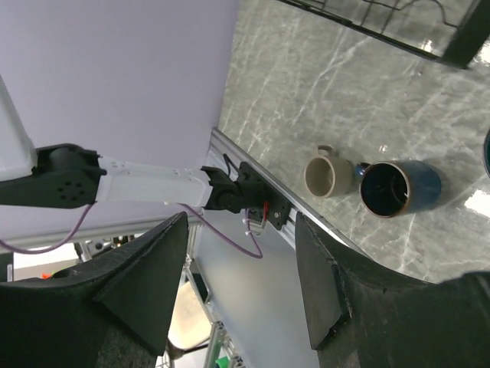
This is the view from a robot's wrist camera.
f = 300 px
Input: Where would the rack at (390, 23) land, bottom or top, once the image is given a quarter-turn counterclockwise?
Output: top
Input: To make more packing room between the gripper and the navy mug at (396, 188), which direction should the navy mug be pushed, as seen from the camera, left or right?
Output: right
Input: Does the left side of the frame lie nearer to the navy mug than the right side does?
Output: no
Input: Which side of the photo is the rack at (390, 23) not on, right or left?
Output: left
